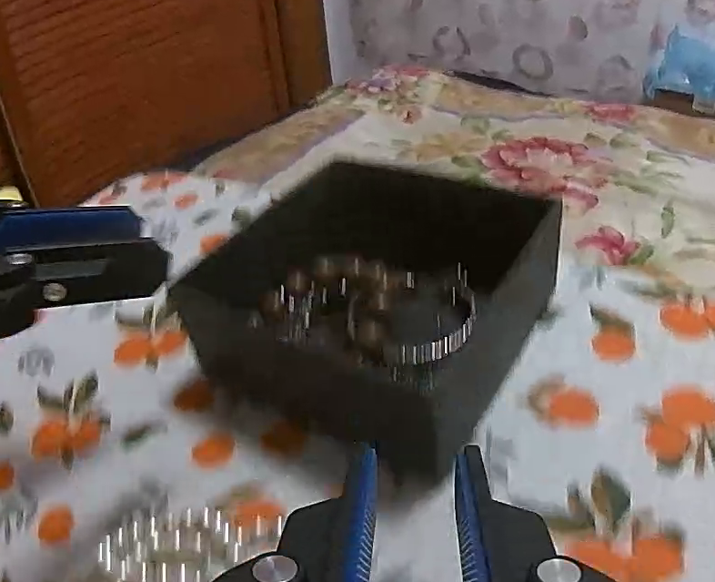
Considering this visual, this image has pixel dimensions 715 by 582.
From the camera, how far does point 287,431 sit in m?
0.231

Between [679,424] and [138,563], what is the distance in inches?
8.65

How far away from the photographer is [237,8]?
117.2 centimetres

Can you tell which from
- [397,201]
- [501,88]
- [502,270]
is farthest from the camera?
[501,88]

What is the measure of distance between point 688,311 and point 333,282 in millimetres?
177

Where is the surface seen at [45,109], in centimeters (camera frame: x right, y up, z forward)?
(-55.8, 32.3, 84.6)

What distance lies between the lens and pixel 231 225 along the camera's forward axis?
376mm

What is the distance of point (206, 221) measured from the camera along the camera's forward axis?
1.276 feet

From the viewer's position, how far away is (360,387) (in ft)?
0.605

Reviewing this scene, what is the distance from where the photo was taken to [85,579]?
18.2 centimetres

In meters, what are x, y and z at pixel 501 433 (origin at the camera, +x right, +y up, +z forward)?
(0.057, -0.056, 0.213)

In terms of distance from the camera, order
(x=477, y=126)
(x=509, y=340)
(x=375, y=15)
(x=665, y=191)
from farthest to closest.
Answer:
(x=375, y=15) → (x=477, y=126) → (x=665, y=191) → (x=509, y=340)

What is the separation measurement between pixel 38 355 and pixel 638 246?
778mm

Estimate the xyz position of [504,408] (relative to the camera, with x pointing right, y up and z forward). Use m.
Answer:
(0.060, -0.048, 0.222)

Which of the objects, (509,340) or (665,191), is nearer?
(509,340)

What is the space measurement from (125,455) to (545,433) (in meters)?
0.182

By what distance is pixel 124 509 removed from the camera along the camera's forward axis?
0.682 feet

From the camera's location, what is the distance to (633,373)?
8.80 inches

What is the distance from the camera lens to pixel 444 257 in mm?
287

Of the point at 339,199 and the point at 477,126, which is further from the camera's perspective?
the point at 477,126

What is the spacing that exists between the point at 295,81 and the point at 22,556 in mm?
1389

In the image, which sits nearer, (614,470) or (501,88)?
(614,470)

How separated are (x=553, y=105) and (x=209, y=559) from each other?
4.318ft
